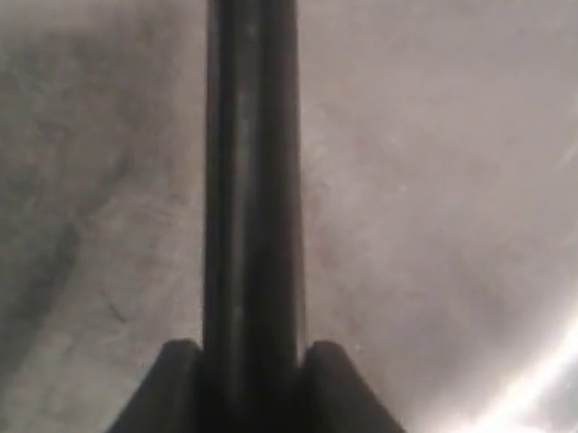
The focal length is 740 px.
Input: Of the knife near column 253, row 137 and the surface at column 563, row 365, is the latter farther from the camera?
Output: Yes.
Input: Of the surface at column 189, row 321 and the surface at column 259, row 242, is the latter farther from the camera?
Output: No.
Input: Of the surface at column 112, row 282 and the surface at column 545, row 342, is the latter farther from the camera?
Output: Yes.
